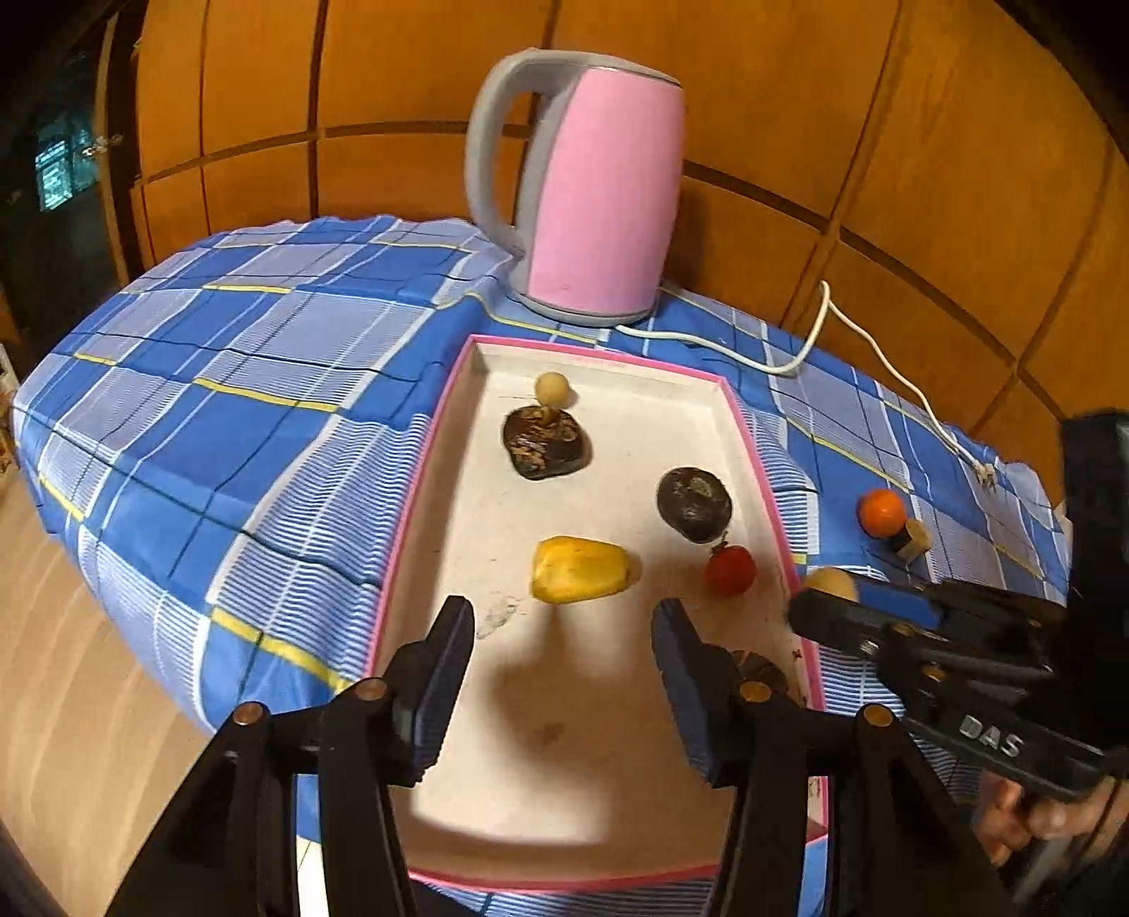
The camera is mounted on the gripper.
1. I'm wondering whether the yellow fruit seen at <570, 568> is less wide than 0.65 inches. Return a boolean.
False
2. Depth to the red tomato seen at <731, 568>, please.
About 7.9 inches
3. Estimate depth: the yellow fruit seen at <570, 568>.
About 7.0 inches
